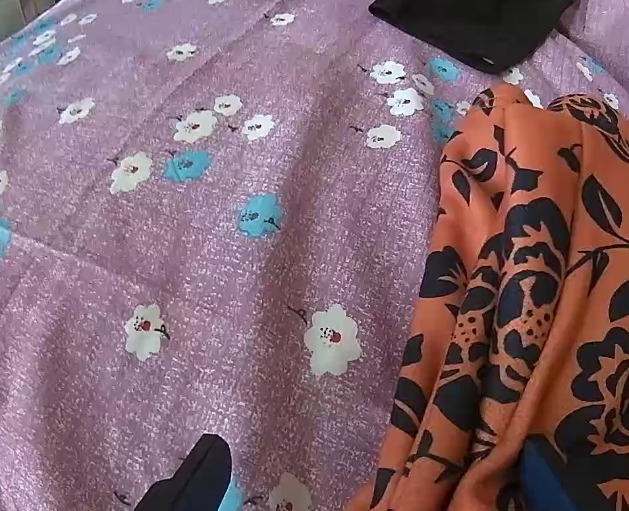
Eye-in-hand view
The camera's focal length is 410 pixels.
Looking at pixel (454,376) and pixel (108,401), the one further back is pixel (108,401).
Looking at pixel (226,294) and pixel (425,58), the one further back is pixel (425,58).
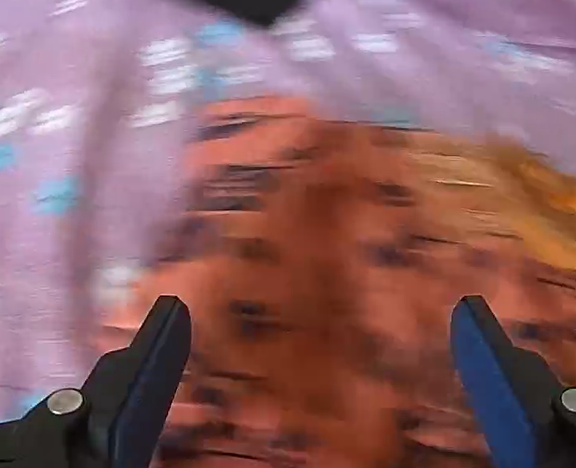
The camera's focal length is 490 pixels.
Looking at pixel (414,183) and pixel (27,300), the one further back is pixel (414,183).
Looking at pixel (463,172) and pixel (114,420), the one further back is pixel (463,172).
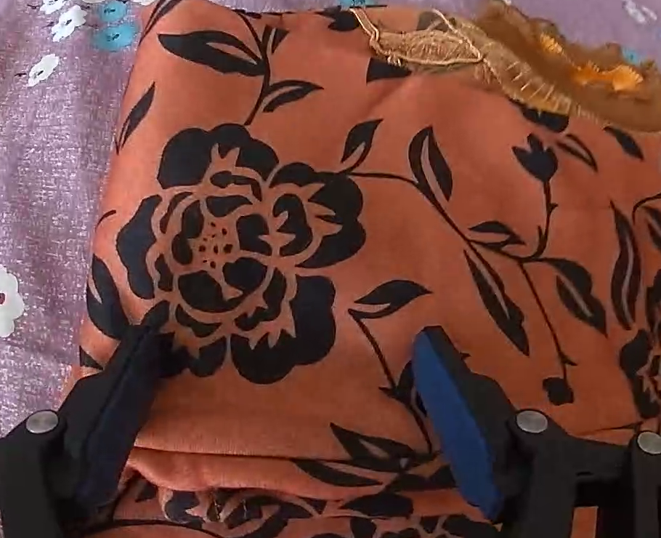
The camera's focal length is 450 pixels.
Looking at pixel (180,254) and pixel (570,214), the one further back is pixel (570,214).
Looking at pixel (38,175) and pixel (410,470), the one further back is pixel (38,175).
